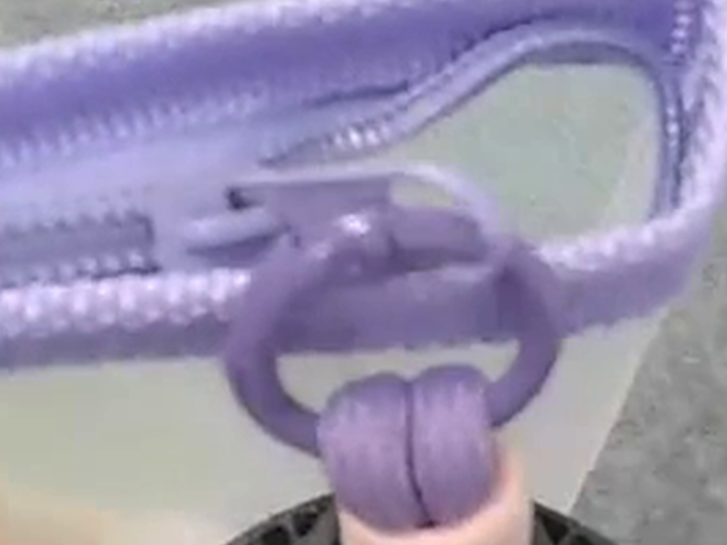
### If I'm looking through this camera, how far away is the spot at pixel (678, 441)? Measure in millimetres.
349 mm

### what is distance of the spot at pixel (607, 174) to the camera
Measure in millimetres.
391 mm

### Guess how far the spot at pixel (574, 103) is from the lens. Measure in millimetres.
400 mm

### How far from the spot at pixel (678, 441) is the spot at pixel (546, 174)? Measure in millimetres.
93 mm

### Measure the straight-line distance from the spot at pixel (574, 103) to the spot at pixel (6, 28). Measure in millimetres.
171 mm

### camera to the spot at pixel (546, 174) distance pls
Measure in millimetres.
384 mm

